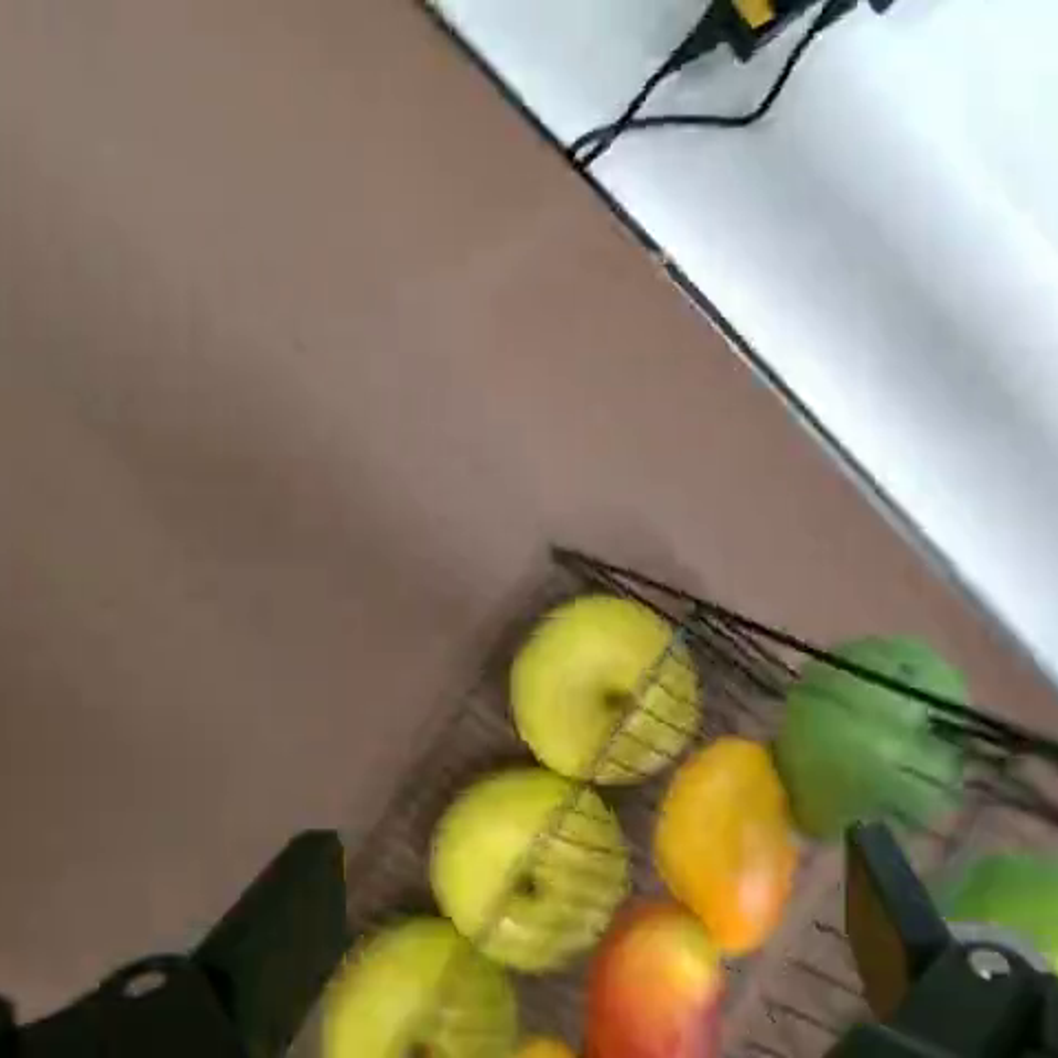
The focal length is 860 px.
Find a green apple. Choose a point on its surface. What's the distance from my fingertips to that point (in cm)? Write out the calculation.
Where the fingertips would meet: at (601, 832), depth ~ 15.6 cm
Green apple: at (525, 847), depth ~ 47.3 cm
Ahead = object depth - fingertip depth = 47.3 - 15.6 = 31.7 cm
Right of the fingertips ~ -6.0 cm
Down from the fingertips ~ 12.0 cm
Total distance = sqrt(ahead**2 + right**2 + down**2) = sqrt(31.7**2 + (-6.0)**2 + 12.0**2) = 34.4 cm
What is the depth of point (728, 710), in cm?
57.4
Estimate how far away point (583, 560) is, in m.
0.566
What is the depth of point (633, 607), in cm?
50.1
